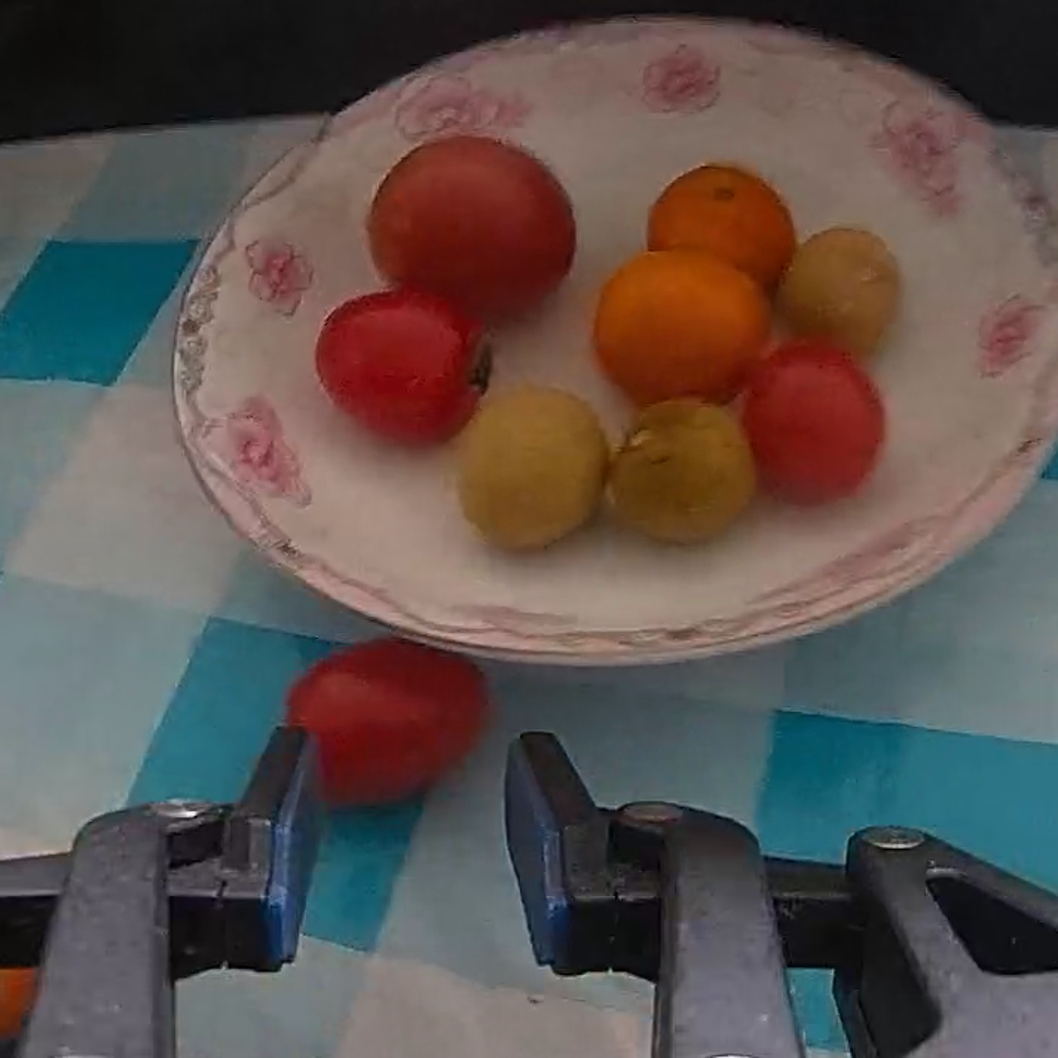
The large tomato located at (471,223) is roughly 43 mm across.
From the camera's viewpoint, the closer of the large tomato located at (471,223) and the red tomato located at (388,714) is the red tomato.
